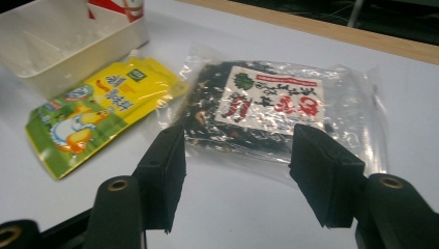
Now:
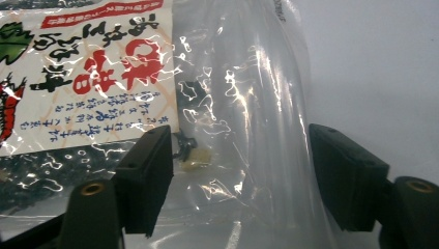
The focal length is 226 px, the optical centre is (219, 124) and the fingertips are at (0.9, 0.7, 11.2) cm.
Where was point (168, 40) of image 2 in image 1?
[321, 102]
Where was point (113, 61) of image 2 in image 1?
[294, 102]
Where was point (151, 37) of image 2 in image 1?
[313, 98]
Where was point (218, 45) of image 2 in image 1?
[344, 111]
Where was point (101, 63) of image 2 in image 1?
[289, 102]
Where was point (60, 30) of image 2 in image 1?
[265, 82]
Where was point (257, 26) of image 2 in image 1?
[365, 109]
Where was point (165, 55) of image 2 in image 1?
[320, 107]
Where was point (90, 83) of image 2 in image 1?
[283, 108]
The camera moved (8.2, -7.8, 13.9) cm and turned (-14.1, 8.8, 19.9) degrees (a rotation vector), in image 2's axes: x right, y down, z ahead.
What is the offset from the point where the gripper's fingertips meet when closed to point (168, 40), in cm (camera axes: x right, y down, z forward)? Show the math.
Match in image 1: (321, 102)
Lens distortion: small
Corrected for the turn = (321, 102) rotated by (14.1, -8.8, -19.9) degrees = (265, 18)
Disparity in x = 265 − 168 = 97 px
Pixels from centre = 265 − 219 = 46 px
Depth = (focal length × move right − pixels from centre × move ahead) / disparity = (226 × 8.2 − 46 × 13.9) / 97 = (1853.2 − 639.4) / 97 = 1213.8 / 97 = 12.5 cm
Right of the camera = (x − centre x) × depth / focal length = (168 − 219) × 12.5 / 226 = -2.8 cm
Down from the camera = (y − centre y) × depth / focal length = (40 − 124) × 12.5 / 226 = -4.6 cm
Offset = (right, down, depth) − fingertips = (-2.8, -4.6, 12.5) − (0.9, 0.7, 11.2) = (-3.7, -5.3, 1.3) cm
Between the fingers? no
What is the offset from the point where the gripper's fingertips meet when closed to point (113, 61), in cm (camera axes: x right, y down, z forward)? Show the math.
Match in image 1: (294, 102)
Lens distortion: small
Corrected for the turn = (294, 102) rotated by (14.1, -8.8, -19.9) degrees = (239, 26)
Disparity in x = 239 − 113 = 126 px
Pixels from centre = 239 − 219 = 20 px
Depth = (focal length × move right − pixels from centre × move ahead) / disparity = (226 × 8.2 − 20 × 13.9) / 126 = (1853.2 − 278) / 126 = 1575.2 / 126 = 12.5 cm
Right of the camera = (x − centre x) × depth / focal length = (113 − 219) × 12.5 / 226 = -5.9 cm
Down from the camera = (y − centre y) × depth / focal length = (61 − 124) × 12.5 / 226 = -3.5 cm
Offset = (right, down, depth) − fingertips = (-5.9, -3.5, 12.5) − (0.9, 0.7, 11.2) = (-6.8, -4.2, 1.3) cm
Between the fingers? no
